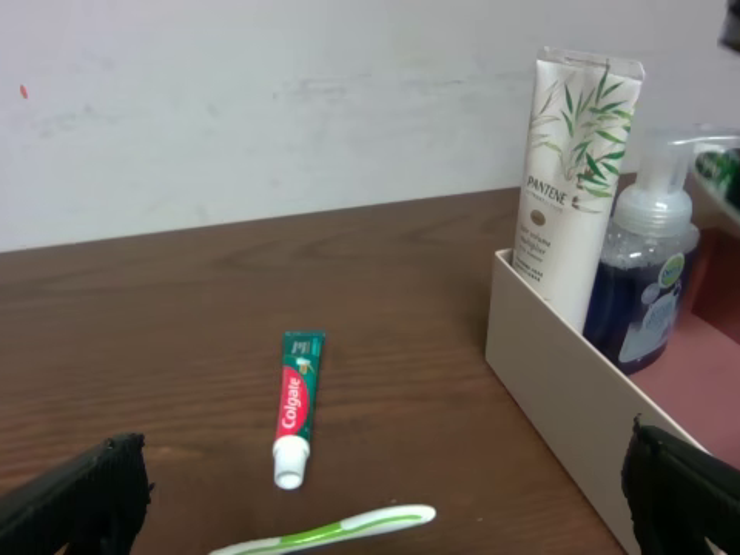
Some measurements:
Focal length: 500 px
If I want to set a napkin beside the toothpaste tube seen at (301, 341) on the side facing the bottle seen at (651, 236), which side of the toothpaste tube is that in the image, left or right?
A) left
B) right
=> B) right
Suppose I flip the picture like a mirror. Where does the toothpaste tube land relative to the bottle seen at (651, 236): right or left?
A) right
B) left
=> A) right
